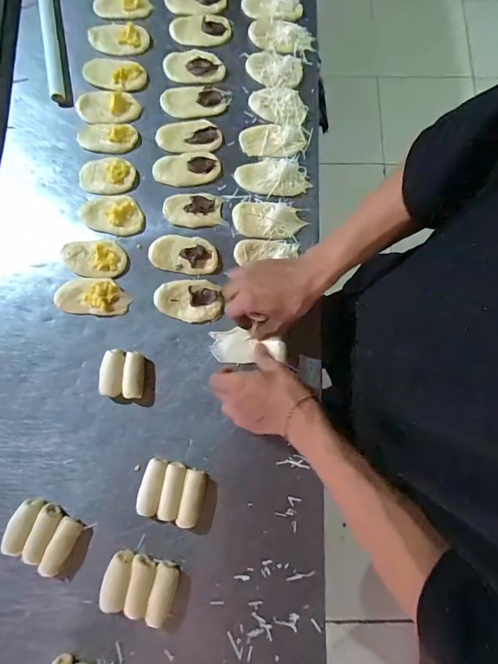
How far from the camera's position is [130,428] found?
0.52 m

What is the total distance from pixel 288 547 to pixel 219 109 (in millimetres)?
636

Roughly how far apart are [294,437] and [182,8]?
687mm

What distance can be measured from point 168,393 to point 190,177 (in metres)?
0.32

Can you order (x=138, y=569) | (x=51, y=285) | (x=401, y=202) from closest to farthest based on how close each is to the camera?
(x=401, y=202) → (x=138, y=569) → (x=51, y=285)

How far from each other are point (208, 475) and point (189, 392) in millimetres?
111

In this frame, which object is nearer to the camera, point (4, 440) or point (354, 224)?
point (354, 224)

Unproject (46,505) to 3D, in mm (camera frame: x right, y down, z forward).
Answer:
(-258, 220, 496)

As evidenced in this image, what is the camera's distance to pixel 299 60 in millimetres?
587

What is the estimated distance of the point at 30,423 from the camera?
0.52 metres

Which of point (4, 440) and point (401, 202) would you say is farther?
point (4, 440)

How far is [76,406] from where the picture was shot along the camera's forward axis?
52.6 centimetres

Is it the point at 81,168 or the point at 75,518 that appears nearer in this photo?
the point at 75,518

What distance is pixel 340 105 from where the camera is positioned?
1487mm

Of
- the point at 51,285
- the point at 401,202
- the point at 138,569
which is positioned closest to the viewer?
the point at 401,202

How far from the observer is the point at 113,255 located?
1.759ft

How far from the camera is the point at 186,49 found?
1.949 ft

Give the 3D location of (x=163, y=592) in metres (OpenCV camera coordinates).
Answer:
(-0.103, 0.312, 0.473)

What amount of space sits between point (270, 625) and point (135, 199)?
593 millimetres

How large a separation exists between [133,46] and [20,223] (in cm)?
33.9

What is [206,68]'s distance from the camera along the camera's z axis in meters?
0.58

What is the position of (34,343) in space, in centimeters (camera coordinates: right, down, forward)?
(-30.2, 1.5, 53.6)

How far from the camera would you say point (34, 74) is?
23.70 inches
